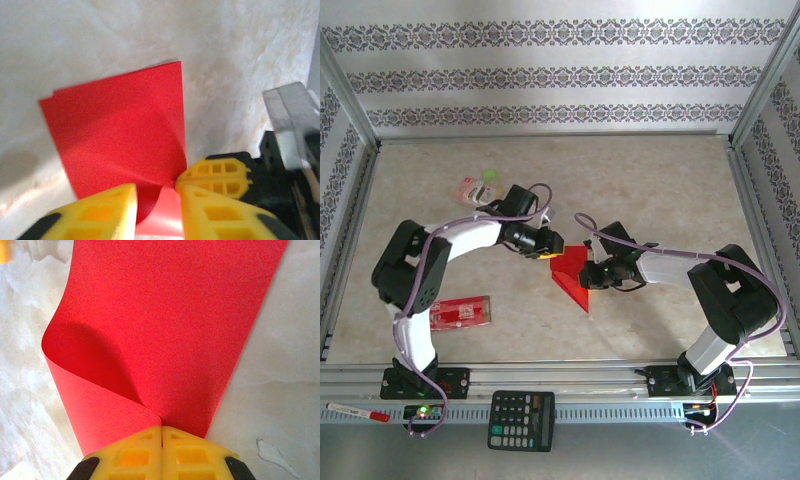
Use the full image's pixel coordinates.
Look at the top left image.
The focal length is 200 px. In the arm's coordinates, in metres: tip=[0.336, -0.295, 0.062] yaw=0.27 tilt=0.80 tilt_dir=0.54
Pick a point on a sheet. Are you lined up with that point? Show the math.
Sheet: pixel (115, 130)
Going straight down, the gripper lands at: (106, 160)
Error right in the picture: about 0.008 m
Error up in the picture: about 0.018 m
Picture right, in the arm's axes = (cos(yaw), sin(yaw)) = (cos(0.27), sin(0.27)) = (0.964, 0.267)
Picture up, in the arm's axes = (-sin(yaw), cos(yaw)) = (-0.267, 0.964)
Move = error right * picture right + error up * picture up = 0.008 * (0.964, 0.267) + 0.018 * (-0.267, 0.964) = (0.003, 0.019) m
Goal = tip + move = (0.336, -0.295) + (0.003, 0.019) = (0.339, -0.276) m
Length of the move = sqrt(0.003^2 + 0.019^2) = 0.019 m
Lined up (within 0.02 m)? 0.019 < 0.02, so yes
